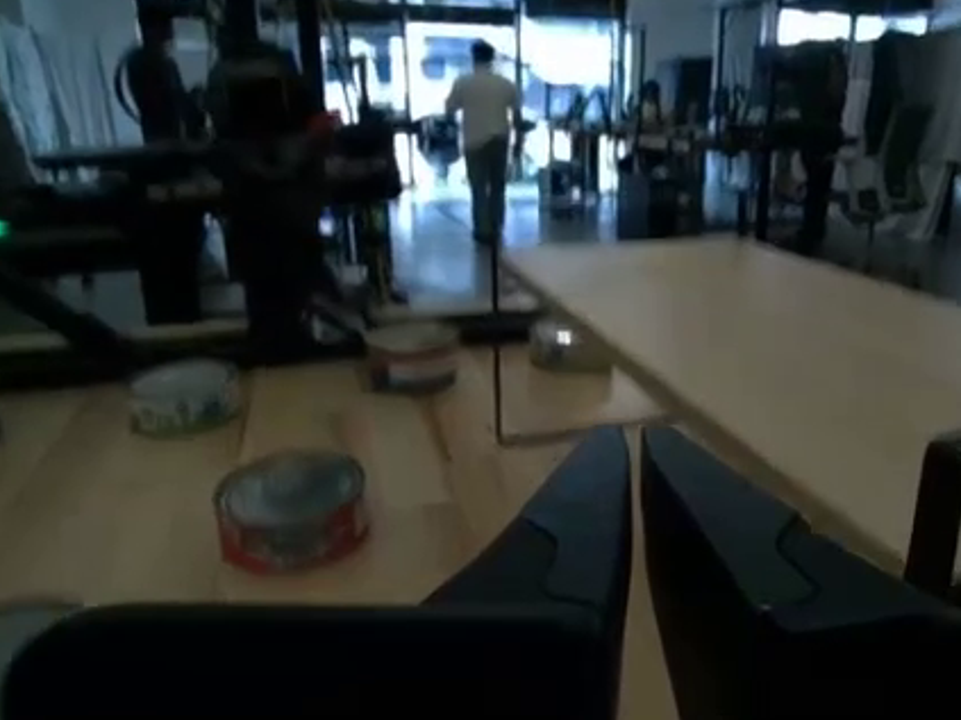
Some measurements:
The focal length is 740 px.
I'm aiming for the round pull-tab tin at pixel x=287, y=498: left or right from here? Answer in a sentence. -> From the hand's current position, the round pull-tab tin at pixel x=287, y=498 is to the left.
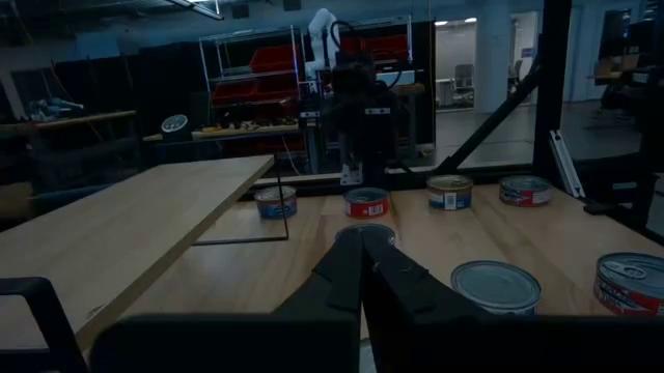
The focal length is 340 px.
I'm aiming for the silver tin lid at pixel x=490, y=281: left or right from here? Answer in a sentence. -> From the hand's current position, the silver tin lid at pixel x=490, y=281 is to the right.
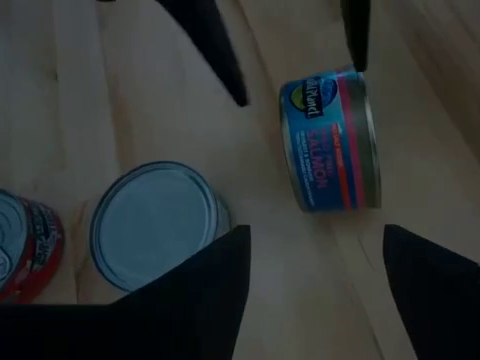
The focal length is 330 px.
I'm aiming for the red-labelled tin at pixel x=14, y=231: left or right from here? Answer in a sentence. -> From the hand's current position, the red-labelled tin at pixel x=14, y=231 is to the left.
